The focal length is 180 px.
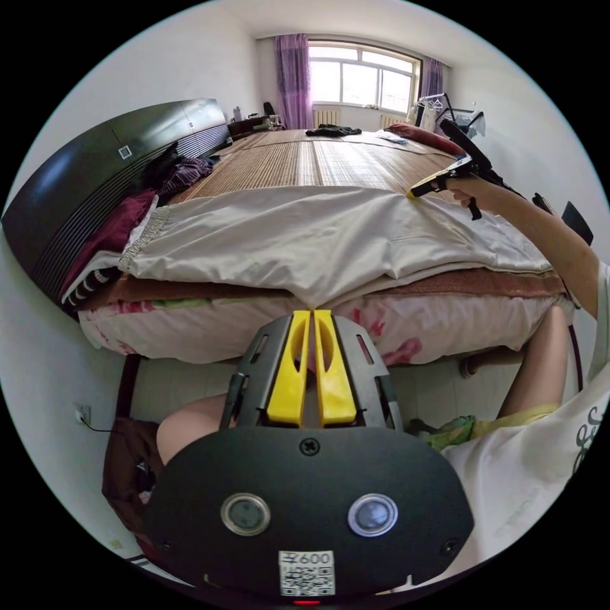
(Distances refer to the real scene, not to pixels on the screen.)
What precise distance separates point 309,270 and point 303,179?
57.6 centimetres

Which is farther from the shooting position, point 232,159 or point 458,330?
point 232,159

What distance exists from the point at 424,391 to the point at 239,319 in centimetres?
121.8

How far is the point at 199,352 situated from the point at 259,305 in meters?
0.247

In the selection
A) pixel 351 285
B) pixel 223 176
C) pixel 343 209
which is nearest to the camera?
pixel 351 285

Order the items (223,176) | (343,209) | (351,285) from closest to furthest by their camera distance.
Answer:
1. (351,285)
2. (343,209)
3. (223,176)

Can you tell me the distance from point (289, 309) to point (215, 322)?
179 millimetres

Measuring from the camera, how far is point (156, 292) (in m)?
0.364

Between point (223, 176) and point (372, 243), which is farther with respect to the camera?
point (223, 176)

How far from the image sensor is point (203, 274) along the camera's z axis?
1.070 ft

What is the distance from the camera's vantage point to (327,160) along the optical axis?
31.61 inches

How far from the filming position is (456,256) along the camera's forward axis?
376mm

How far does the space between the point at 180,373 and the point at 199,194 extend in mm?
1135

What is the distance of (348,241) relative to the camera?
398mm

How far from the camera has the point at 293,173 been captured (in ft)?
2.295

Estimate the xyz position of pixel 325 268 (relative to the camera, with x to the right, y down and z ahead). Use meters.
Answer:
(0.034, -0.087, 0.357)

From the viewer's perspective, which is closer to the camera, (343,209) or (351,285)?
(351,285)

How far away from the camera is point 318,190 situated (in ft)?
1.664

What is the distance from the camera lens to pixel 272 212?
16.93 inches

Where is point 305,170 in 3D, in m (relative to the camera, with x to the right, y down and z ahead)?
(-0.017, -0.685, 0.719)

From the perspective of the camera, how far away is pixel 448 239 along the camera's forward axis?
1.379 feet

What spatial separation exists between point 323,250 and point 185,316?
360 millimetres

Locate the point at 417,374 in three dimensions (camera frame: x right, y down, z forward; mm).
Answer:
(737, 426, 1038)
